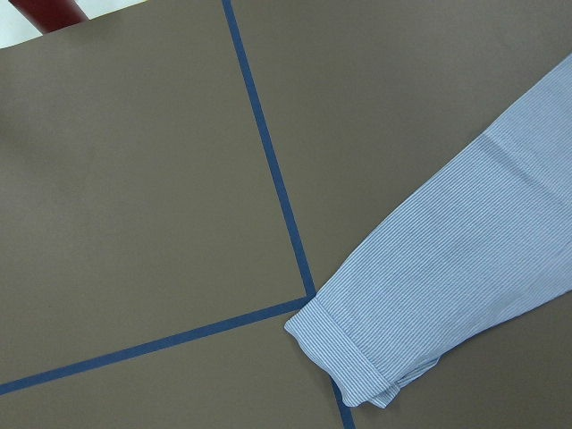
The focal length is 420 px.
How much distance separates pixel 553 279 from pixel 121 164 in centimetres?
45.8

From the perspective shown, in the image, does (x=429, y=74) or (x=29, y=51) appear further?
(x=29, y=51)

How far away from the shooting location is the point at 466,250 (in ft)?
1.34

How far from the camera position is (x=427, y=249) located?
410 mm

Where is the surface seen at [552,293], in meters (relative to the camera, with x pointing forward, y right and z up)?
(0.391, 0.252, -0.072)

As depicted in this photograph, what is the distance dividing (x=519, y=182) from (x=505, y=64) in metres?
0.13

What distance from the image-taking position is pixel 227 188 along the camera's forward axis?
0.45 m

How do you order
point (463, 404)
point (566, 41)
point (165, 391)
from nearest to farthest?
point (463, 404) → point (165, 391) → point (566, 41)

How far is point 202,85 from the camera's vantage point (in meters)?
0.48

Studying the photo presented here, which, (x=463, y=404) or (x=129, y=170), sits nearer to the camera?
(x=463, y=404)

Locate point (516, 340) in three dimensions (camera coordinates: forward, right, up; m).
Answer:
(0.387, 0.214, -0.115)

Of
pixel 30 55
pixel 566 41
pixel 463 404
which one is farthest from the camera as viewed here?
pixel 30 55

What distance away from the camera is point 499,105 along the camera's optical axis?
43.8 centimetres

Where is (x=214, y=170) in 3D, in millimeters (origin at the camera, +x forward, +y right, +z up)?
(451, -78, 51)

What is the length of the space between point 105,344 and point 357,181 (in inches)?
12.07

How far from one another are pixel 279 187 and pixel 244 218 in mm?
50

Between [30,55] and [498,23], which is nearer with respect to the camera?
[498,23]

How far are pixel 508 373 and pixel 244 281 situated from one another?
26.2cm

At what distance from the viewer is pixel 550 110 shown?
429mm

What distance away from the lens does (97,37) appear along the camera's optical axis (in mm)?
504

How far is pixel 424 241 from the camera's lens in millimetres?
412

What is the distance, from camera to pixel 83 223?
1.483ft

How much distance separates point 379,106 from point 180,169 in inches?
8.95
